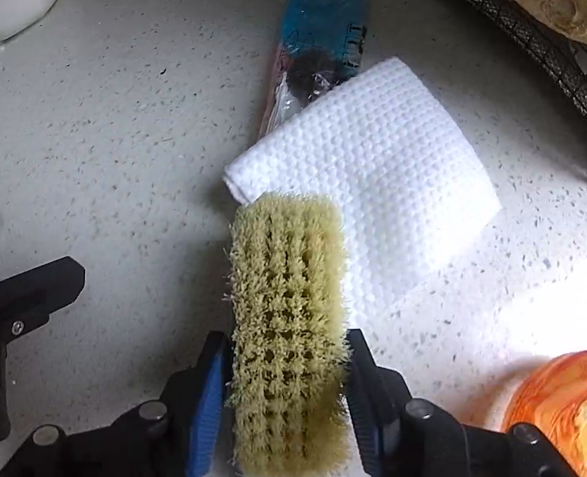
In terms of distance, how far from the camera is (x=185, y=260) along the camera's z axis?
5.60 inches

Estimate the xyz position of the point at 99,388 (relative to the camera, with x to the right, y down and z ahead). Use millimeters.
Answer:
(-81, 62, 126)

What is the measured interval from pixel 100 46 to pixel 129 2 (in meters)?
0.052

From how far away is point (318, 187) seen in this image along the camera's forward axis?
0.128 m

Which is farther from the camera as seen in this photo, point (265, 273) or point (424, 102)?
point (424, 102)

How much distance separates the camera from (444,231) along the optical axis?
12.2cm

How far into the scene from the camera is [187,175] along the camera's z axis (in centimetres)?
15.5

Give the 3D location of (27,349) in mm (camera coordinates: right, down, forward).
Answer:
(-127, 53, 133)

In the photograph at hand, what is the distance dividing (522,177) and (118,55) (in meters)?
0.241

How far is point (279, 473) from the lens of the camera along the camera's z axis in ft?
0.267

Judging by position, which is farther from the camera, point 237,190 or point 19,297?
point 237,190

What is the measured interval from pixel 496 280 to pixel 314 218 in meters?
0.086

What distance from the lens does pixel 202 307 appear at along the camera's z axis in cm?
13.5

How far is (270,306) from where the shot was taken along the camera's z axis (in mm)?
95

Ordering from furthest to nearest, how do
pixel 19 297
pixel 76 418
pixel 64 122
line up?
pixel 64 122, pixel 76 418, pixel 19 297

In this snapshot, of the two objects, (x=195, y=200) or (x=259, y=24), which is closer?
(x=195, y=200)

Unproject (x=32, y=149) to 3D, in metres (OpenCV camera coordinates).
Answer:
(-0.157, -0.055, 0.172)

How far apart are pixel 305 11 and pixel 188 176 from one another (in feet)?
0.356

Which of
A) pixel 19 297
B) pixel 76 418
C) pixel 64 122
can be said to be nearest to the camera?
pixel 19 297

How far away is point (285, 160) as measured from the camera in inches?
5.09

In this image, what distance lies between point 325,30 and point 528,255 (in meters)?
0.142

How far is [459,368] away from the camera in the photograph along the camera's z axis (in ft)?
0.397

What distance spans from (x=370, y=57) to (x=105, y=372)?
198mm
